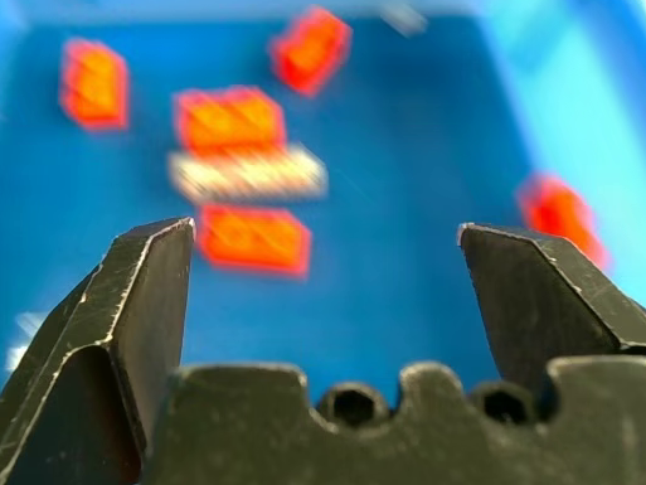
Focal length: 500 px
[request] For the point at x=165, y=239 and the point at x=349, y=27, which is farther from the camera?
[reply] point at x=349, y=27
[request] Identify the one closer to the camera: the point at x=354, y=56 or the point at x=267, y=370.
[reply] point at x=267, y=370
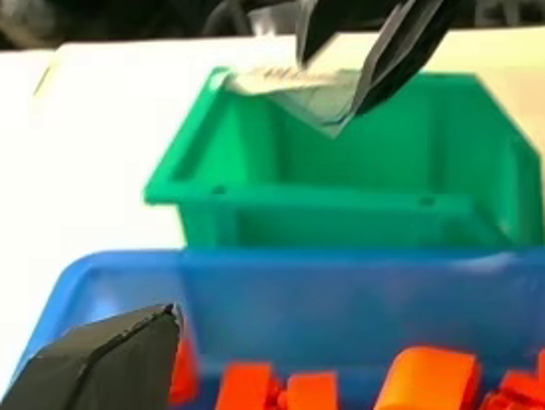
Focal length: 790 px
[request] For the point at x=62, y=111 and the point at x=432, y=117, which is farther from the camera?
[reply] point at x=62, y=111
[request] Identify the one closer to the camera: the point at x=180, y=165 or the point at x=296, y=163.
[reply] point at x=180, y=165
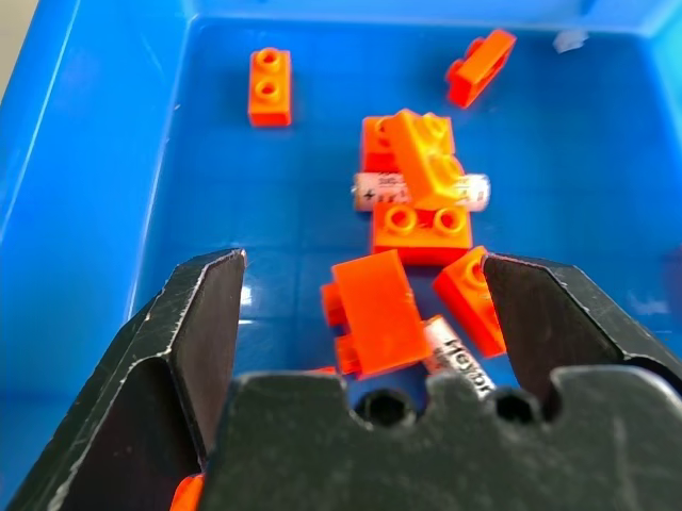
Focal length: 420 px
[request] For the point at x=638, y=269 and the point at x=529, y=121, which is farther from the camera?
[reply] point at x=529, y=121
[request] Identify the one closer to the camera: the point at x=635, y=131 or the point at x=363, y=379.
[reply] point at x=363, y=379
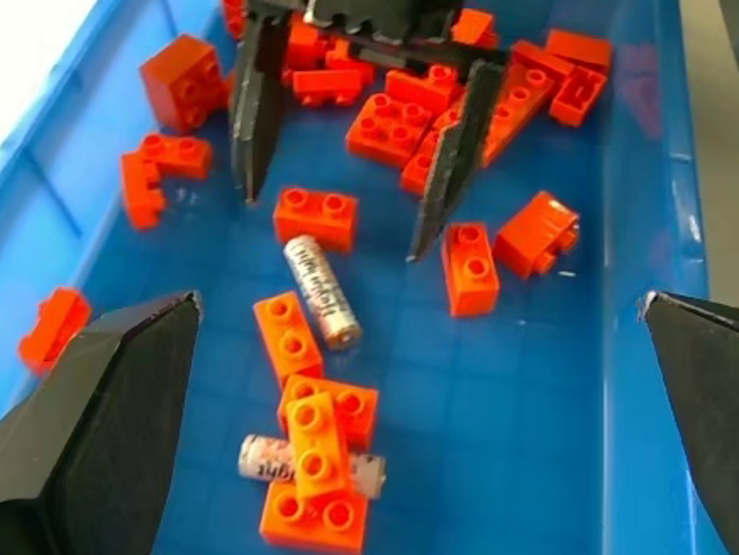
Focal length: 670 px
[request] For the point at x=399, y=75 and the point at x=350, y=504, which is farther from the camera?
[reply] point at x=399, y=75
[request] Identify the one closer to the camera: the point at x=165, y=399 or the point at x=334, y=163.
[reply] point at x=165, y=399
